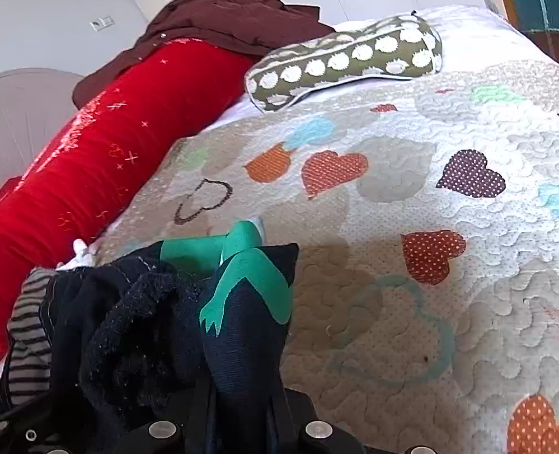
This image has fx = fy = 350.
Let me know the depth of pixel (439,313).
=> 22.3cm
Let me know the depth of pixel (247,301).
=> 10.4cm
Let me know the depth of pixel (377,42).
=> 54.0cm
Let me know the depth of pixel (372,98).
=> 55.1cm
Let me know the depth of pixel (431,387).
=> 18.5cm
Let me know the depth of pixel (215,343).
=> 9.9cm
